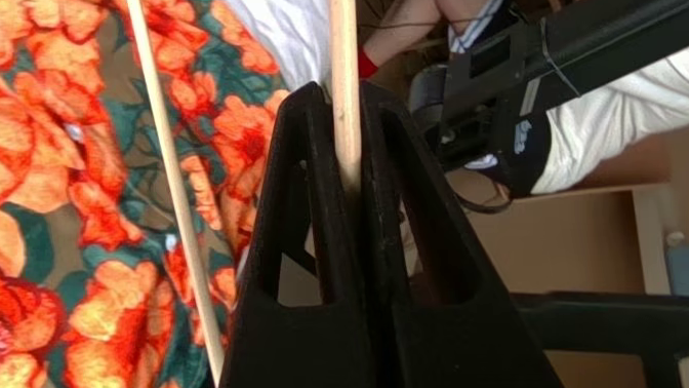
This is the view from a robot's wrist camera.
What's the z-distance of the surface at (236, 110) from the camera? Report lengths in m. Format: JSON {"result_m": 0.602}
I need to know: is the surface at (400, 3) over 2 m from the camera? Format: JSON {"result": false}
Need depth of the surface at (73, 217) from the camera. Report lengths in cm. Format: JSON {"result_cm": 42.5}
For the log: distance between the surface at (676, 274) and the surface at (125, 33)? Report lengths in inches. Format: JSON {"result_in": 52.6}
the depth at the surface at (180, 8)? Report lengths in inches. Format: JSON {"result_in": 22.1}
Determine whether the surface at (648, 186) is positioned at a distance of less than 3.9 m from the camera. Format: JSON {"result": true}
